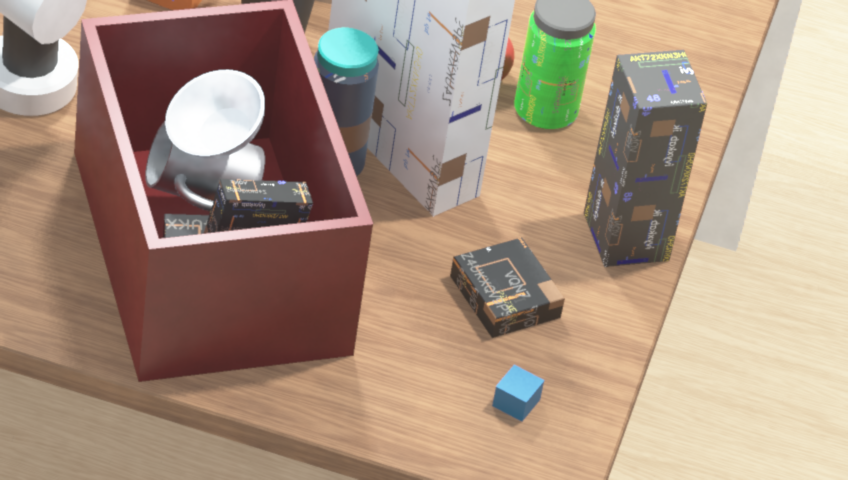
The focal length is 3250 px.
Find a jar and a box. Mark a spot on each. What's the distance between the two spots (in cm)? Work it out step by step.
Jar: pixel (555, 62), depth ~ 313.9 cm
Box: pixel (507, 287), depth ~ 300.8 cm
Gap in the image plane ~ 22.1 cm
Depth gap = 313.9 - 300.8 = 13.1 cm
Distance = sqrt(gap in the image plane**2 + depth gap**2) = sqrt(22.1**2 + 13.1**2) = 25.7 cm
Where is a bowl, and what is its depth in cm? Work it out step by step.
Pixel: (215, 114)
Edge pixels: (167, 114), (263, 114)
Apparent span = 263 - 167 = 96 px
True span ~ 8.9 cm
Depth = focal length * true span / apparent span = 3250 * 8.9 / 96 = 301.3 cm
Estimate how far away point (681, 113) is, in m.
2.954
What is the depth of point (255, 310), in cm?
288.3
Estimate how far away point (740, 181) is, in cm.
395.0
